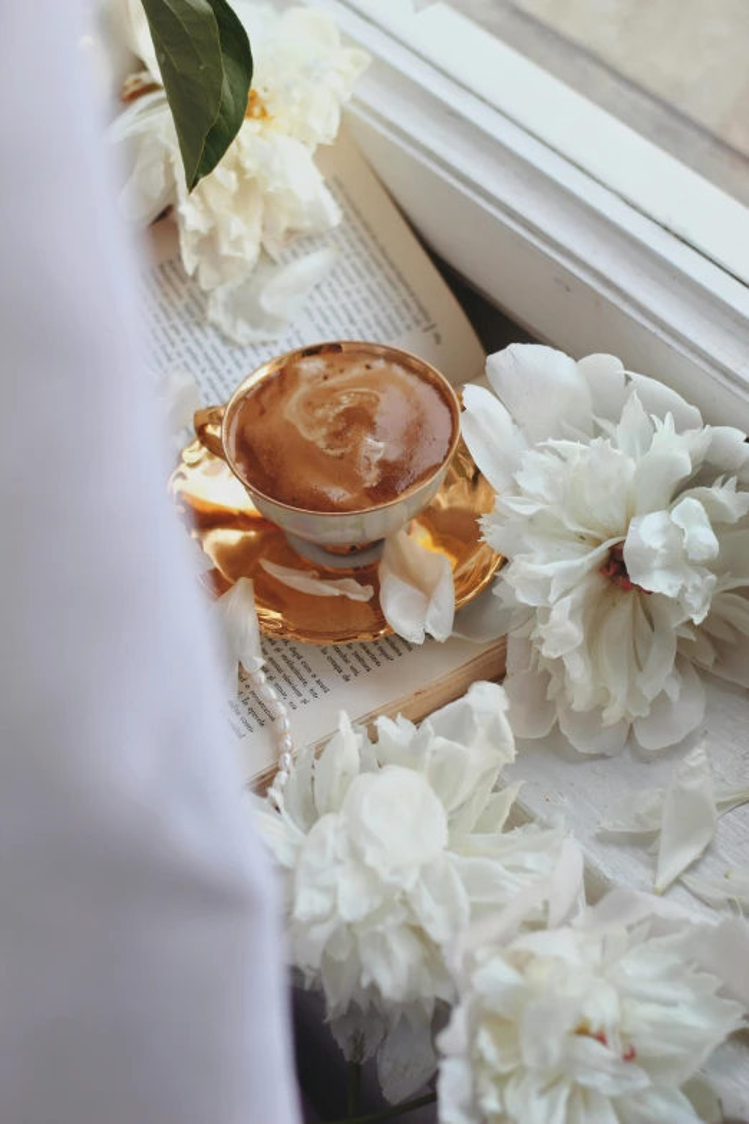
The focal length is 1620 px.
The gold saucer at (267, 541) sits 61.9 centimeters from the camera.
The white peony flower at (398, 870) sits 46.9 centimeters from the camera.
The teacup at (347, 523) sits 56.1 centimeters from the camera.
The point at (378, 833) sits 47.3 centimeters from the camera.
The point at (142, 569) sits 35.0 centimeters from the camera.
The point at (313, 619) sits 59.0 centimeters from the camera.
